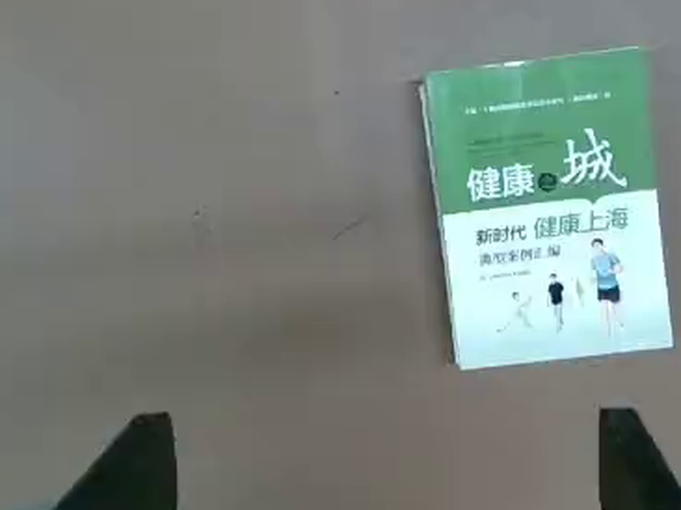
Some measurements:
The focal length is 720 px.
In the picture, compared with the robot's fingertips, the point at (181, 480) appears lower.
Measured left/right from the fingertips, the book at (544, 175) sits 0.10 m right.
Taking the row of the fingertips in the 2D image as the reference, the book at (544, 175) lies above it.
